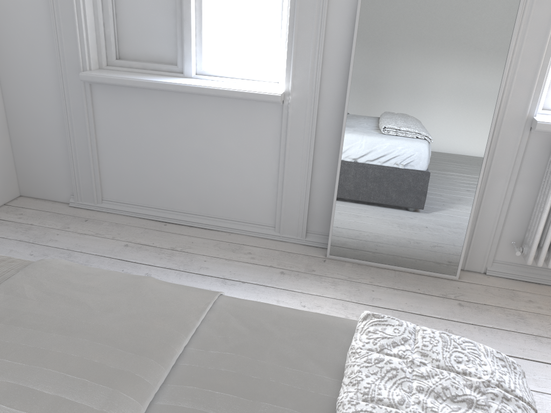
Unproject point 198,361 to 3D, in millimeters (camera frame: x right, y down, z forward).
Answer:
(-165, 338, 1026)

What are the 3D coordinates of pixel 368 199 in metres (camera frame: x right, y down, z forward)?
(0.46, -0.03, 2.37)

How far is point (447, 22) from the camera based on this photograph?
204cm

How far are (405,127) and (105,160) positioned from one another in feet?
5.53

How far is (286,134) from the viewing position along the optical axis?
7.96 ft

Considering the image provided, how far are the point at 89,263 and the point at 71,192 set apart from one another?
2.48 ft

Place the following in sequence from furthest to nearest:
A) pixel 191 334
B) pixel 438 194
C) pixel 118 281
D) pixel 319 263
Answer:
pixel 319 263 > pixel 438 194 > pixel 118 281 > pixel 191 334

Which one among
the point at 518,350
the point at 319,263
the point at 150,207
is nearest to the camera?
the point at 518,350

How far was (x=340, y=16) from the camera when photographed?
217 centimetres

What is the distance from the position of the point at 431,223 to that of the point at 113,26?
1.96 metres

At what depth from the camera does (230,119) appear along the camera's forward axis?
2484 mm

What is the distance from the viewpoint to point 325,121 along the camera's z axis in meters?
2.37

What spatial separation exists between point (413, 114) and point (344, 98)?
34 cm

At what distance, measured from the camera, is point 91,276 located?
50.8 inches

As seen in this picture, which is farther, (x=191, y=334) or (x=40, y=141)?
(x=40, y=141)

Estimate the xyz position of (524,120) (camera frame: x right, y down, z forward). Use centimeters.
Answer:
(111, -38, 214)

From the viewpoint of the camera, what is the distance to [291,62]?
7.49ft

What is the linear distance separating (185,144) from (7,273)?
141cm

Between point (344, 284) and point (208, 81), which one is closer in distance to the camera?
point (344, 284)

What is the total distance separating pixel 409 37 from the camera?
209 cm

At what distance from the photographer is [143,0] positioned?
2497 millimetres

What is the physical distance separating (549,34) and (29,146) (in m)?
2.77

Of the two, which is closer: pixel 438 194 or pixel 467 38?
pixel 467 38
